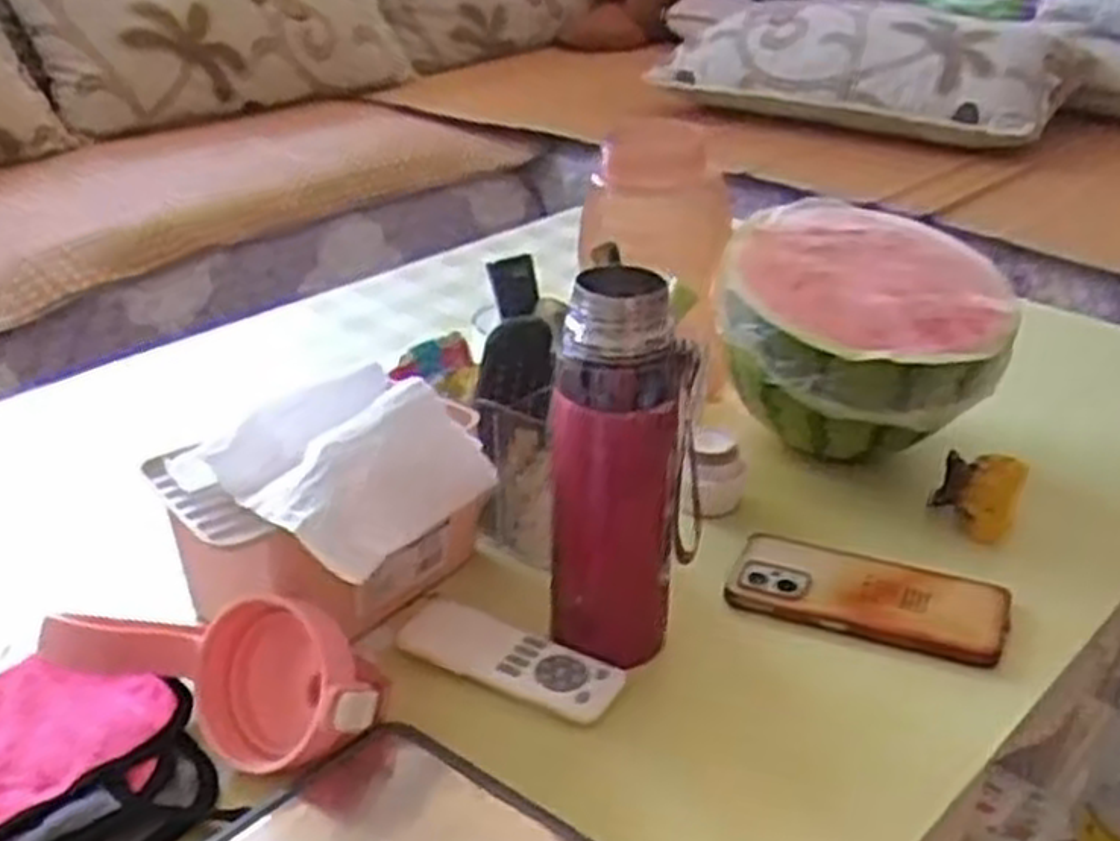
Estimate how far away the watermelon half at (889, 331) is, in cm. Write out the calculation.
Edges: (720, 328), (1019, 328)
Physical span across the view ≈ 21.3 cm
Span in the image = 1019 − 720 = 299 px
Focal length ≈ 1120 px
Distance = focal length × physical span / span in the image = 1120 × 21.3 / 299 = 79.8 cm
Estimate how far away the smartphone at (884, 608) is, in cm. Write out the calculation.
Edges: (731, 570), (1008, 635)
Physical span across the view ≈ 17.2 cm
Span in the image = √((1008 − 731)² + (635 − 570)²) = 285 px
Distance = focal length × physical span / span in the image = 1120 × 17.2 / 285 = 67.6 cm
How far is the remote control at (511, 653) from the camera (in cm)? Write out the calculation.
Edges: (408, 617), (613, 702)
Physical span across the view ≈ 12.3 cm
Span in the image = √((613 − 408)² + (702 − 617)²) = 222 px
Distance = focal length × physical span / span in the image = 1120 × 12.3 / 222 = 62.1 cm
